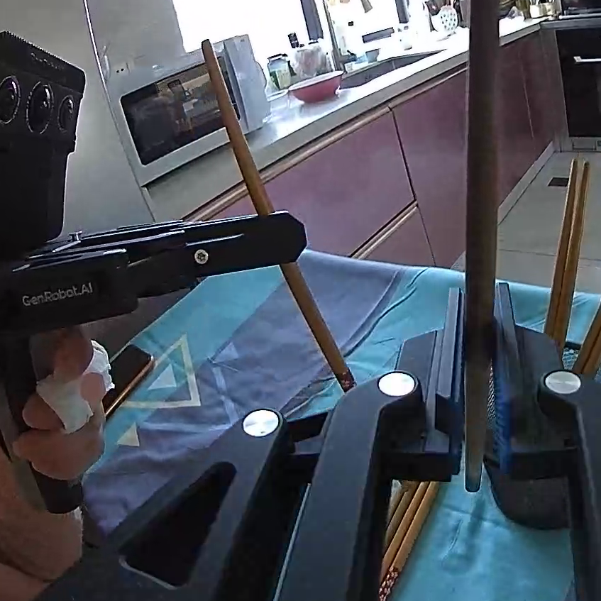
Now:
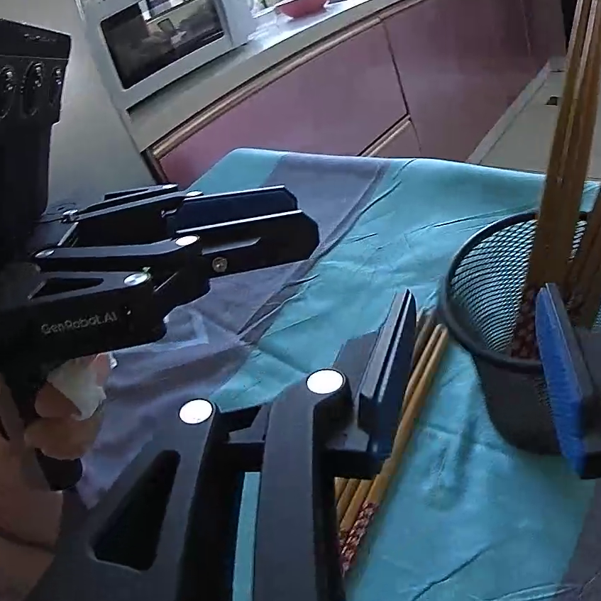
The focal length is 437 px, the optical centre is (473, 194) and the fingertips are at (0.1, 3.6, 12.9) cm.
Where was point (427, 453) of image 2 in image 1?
[442, 528]
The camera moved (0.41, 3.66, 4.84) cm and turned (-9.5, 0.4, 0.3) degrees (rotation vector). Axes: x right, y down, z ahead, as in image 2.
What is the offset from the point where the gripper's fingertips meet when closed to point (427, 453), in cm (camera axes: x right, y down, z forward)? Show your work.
In image 1: (442, 528)
Lens distortion: too large to triangulate
Estimated depth ≈ 20.7 cm
Right of the camera ≈ -2.5 cm
Down from the camera ≈ 14.1 cm
Offset = (right, down, depth) - fingertips = (-2.5, 14.1, 20.7) - (0.1, 3.6, 12.9) = (-2.6, 10.5, 7.8) cm
If I closed now, would that point be between the fingertips? no
